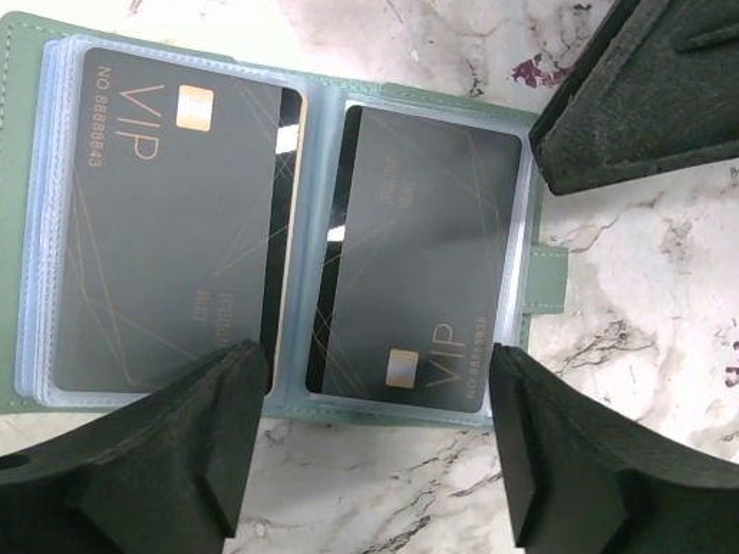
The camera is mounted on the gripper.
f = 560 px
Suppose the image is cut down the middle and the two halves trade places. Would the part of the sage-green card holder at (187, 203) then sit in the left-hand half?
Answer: no
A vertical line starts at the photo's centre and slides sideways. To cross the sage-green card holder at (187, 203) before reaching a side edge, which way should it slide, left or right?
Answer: left
